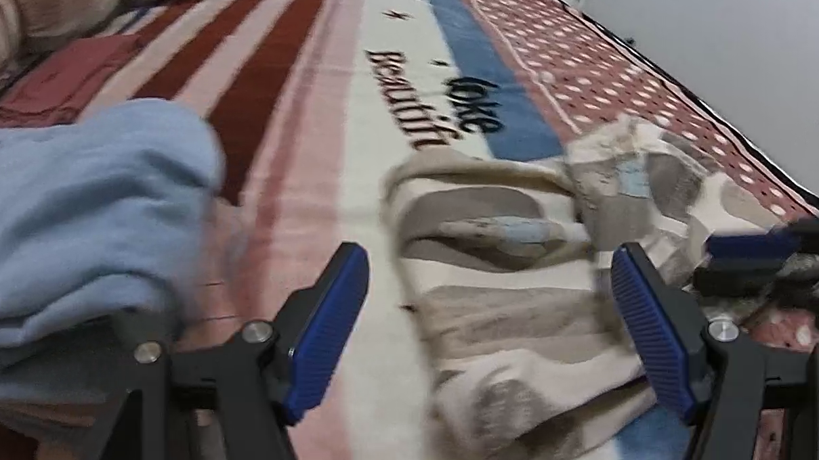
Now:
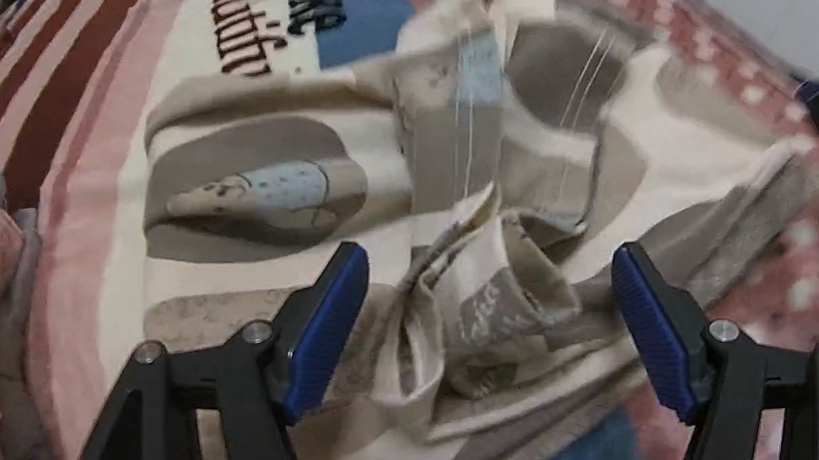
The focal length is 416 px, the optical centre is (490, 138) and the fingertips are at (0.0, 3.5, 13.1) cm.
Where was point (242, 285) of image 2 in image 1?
[487, 284]
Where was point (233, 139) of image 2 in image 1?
[474, 195]
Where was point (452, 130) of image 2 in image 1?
[622, 211]
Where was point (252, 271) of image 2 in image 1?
[492, 277]
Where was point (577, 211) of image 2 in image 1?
[676, 264]
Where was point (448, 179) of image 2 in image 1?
[620, 237]
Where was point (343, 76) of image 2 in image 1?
[541, 169]
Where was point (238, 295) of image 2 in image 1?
[487, 290]
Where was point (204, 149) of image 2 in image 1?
[455, 197]
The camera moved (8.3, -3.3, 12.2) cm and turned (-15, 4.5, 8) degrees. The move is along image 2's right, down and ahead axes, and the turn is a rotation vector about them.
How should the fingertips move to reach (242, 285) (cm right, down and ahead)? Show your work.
Same point in image 1: (487, 284)
Lens distortion: too large to triangulate
Depth ≈ 13.1 cm
Right of the camera ≈ -9.5 cm
Down from the camera ≈ 5.6 cm
Offset = (right, down, depth) − fingertips = (-9.5, 5.6, 13.1) − (0.0, 3.5, 13.1) = (-9.5, 2.1, 0.0) cm
Between the fingers? no
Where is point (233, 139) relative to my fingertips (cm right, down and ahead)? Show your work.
Same point in image 1: (474, 195)
Lens distortion: too large to triangulate
Depth ≈ 15.9 cm
Right of the camera ≈ -11.4 cm
Down from the camera ≈ 0.0 cm
Offset = (right, down, depth) − fingertips = (-11.4, 0.0, 15.9) − (0.0, 3.5, 13.1) = (-11.4, -3.5, 2.8) cm
Between the fingers? no
